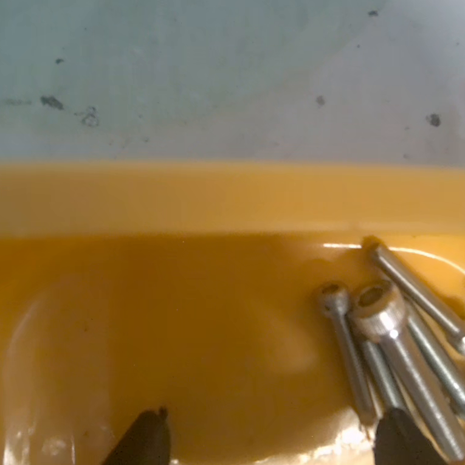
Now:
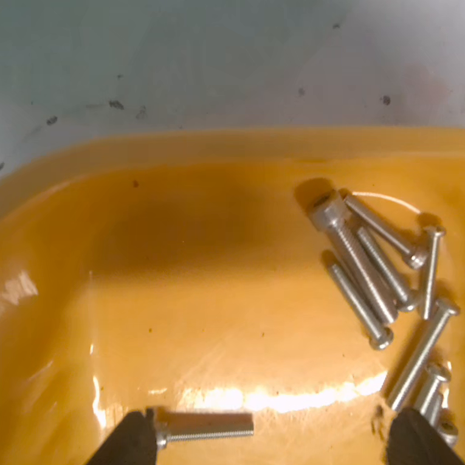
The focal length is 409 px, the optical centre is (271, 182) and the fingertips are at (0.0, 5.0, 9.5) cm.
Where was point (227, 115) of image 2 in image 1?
[214, 128]
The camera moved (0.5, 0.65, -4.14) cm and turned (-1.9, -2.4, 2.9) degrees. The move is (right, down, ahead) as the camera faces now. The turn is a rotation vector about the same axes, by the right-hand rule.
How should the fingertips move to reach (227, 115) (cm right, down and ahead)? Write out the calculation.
In image 1: (214, 128)
Lens distortion: small
Corrected for the turn = (214, 128) rotated by (1.9, 2.4, -2.9) degrees = (228, 117)
Parallax in y = 117 - 115 = 2 px, too small to triangulate
Estimated depth ≈ 13.8 cm
Right of the camera ≈ -1.5 cm
Down from the camera ≈ -2.1 cm
Offset = (right, down, depth) - fingertips = (-1.5, -2.1, 13.8) - (0.0, 5.0, 9.5) = (-1.5, -7.1, 4.3) cm
Between the fingers? no
